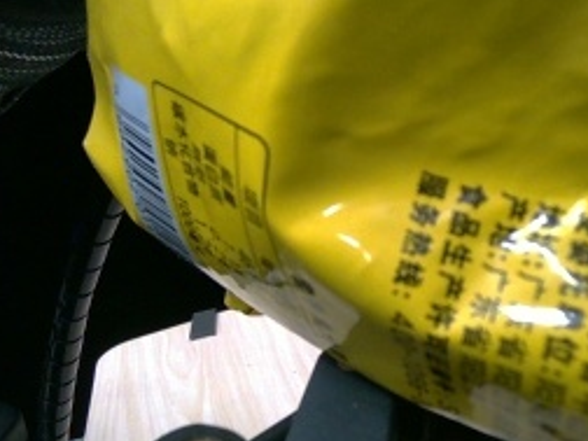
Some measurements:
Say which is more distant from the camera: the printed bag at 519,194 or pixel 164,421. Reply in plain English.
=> Pixel 164,421 is deeper.
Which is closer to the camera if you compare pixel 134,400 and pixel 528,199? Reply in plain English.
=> Pixel 528,199 is in front.
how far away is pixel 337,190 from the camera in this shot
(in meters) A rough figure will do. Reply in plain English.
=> It's about 0.06 m away.
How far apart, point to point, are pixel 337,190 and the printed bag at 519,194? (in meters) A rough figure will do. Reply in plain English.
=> Estimated: 0.02 m.
